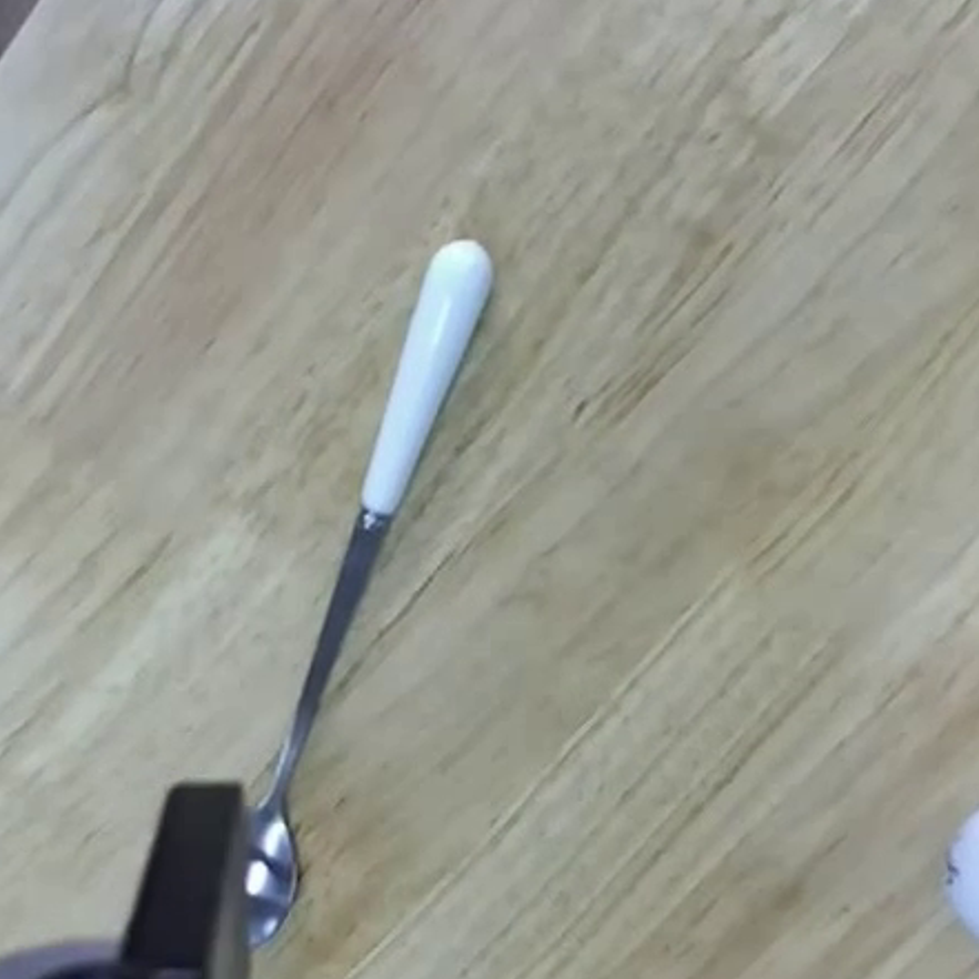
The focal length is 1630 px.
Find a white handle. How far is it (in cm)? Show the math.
Pixel: (453, 287)
Endpoints: (384, 517), (470, 241)
Apparent size = √((470 − 384)² + (517 − 241)²) = 289 px
Actual size ≈ 6.2 cm
Depth = focal length × actual size ÷ apparent size = 1630 × 6.2 ÷ 289 = 35.0 cm
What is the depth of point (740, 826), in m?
0.394
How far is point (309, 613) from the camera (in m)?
0.375
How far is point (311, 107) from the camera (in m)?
0.335
